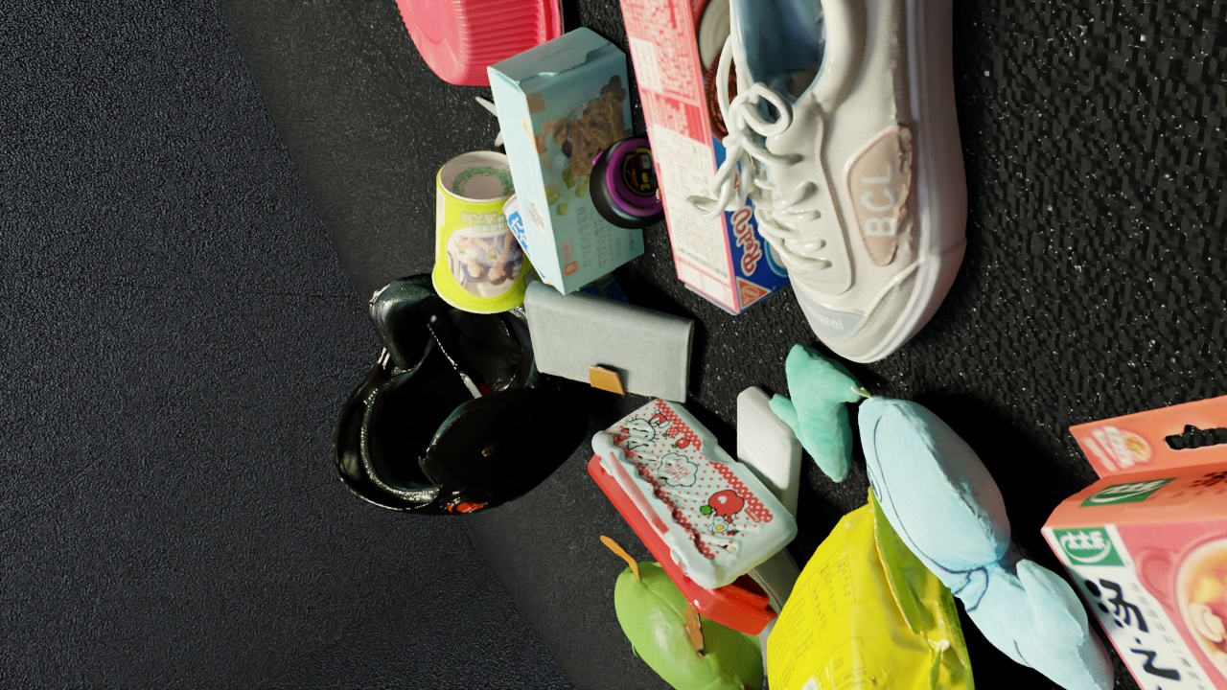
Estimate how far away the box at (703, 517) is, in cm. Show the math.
Opposite edges: (618, 421), (775, 620)
True size ~ 19.0 cm
Size in pixels = sqrt((775 - 618)**2 + (620 - 421)**2) = 253 px
Focal length ~ 880 px
Distance = focal length * true size / size in pixels = 880 * 19.0 / 253 = 66.1 cm
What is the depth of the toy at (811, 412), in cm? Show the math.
Opposite edges: (797, 344), (840, 482)
True size ~ 8.7 cm
Size in pixels = sqrt((840 - 797)**2 + (482 - 344)**2) = 145 px
Distance = focal length * true size / size in pixels = 880 * 8.7 / 145 = 52.8 cm
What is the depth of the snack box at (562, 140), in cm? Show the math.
Opposite edges: (549, 40), (601, 278)
True size ~ 16.8 cm
Size in pixels = sqrt((601 - 549)**2 + (278 - 40)**2) = 244 px
Distance = focal length * true size / size in pixels = 880 * 16.8 / 244 = 60.6 cm
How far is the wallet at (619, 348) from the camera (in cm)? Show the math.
Opposite edges: (526, 321), (689, 363)
True size ~ 13.2 cm
Size in pixels = sqrt((689 - 526)**2 + (363 - 321)**2) = 168 px
Distance = focal length * true size / size in pixels = 880 * 13.2 / 168 = 69.1 cm
